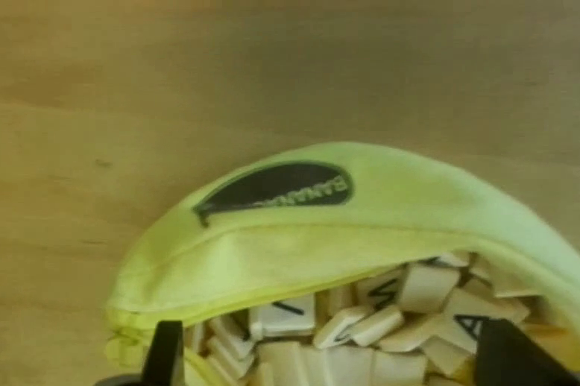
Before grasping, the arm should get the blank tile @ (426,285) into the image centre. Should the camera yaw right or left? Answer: Right.
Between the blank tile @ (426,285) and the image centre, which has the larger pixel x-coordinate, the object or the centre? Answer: The object.
